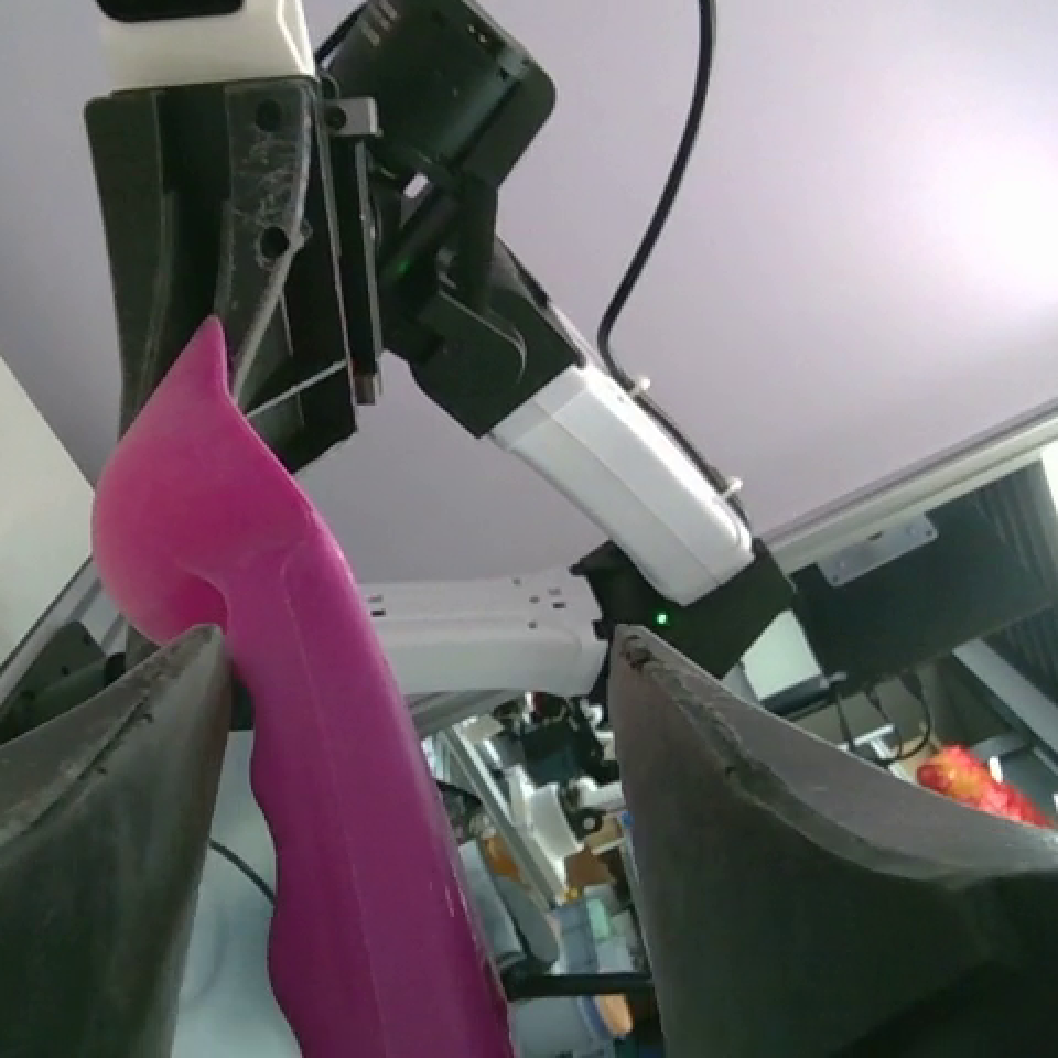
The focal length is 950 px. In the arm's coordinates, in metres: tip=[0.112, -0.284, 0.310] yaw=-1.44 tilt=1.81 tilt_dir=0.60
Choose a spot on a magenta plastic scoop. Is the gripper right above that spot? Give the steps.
Magenta plastic scoop: at (212, 541)
Going straight down, the gripper lands: left of the picture
Gap right in the picture ≈ -0.024 m, after correcting for the viewing angle (in raw pixels, the point is right of the landing spot)
Gap up in the picture ≈ 0.024 m
Picture right, in the arm's axes = (cos(yaw), sin(yaw)) = (cos(-1.44), sin(-1.44)) = (0.130, -0.991)
Picture up, in the arm's axes = (-sin(yaw), cos(yaw)) = (0.991, 0.130)
Move = gap right × picture right + gap up × picture up = -0.024 × (0.130, -0.991) + 0.024 × (0.991, 0.130) = (0.021, 0.027) m
New position = tip + move = (0.112, -0.284) + (0.021, 0.027) = (0.133, -0.257) m
Length of the move = √(0.021² + 0.027²) = 0.034 m
Lined up (within 0.02 m)? 0.034 ≥ 0.02, so no
